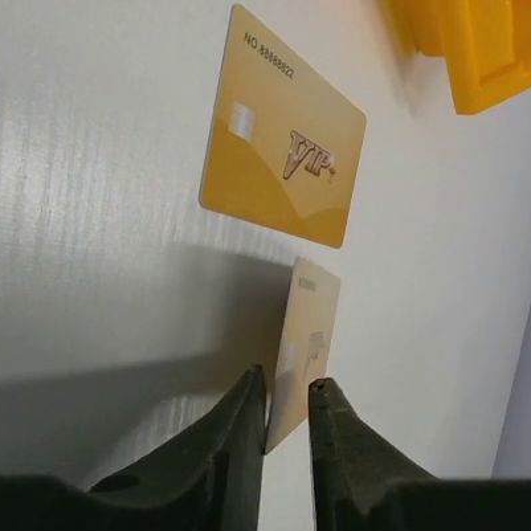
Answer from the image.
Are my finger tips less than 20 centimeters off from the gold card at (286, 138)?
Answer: Yes.
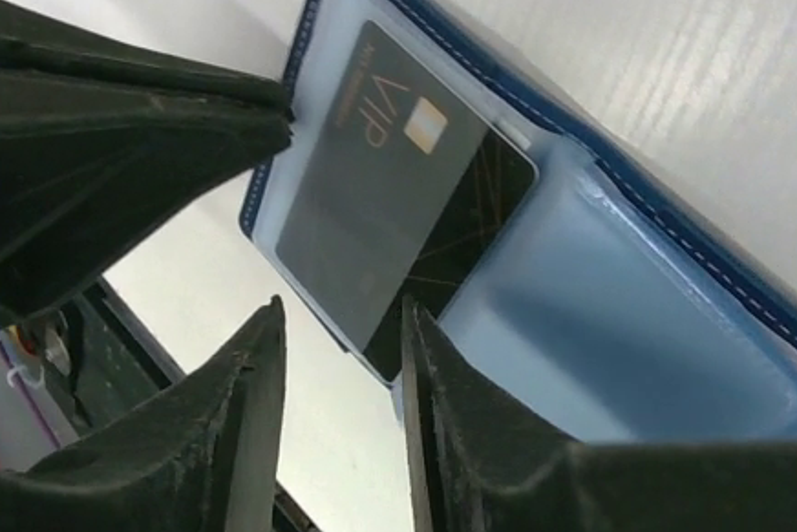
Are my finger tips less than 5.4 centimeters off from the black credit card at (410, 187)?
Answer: Yes.
